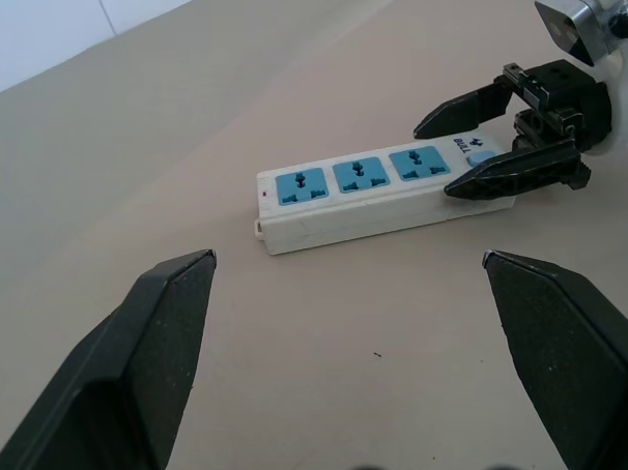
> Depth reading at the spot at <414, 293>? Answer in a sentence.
The depth is 238mm.
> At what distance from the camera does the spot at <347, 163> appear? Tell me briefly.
Approximately 287mm.
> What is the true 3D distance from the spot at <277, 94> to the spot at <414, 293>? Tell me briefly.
Somewhere around 281mm.
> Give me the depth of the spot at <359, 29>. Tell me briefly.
Around 533mm.
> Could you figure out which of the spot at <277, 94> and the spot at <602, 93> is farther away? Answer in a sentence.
My answer is the spot at <277, 94>.
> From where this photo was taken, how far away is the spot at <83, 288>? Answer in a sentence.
It's 274mm away.
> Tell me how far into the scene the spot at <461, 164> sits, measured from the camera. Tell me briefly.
271mm, roughly.
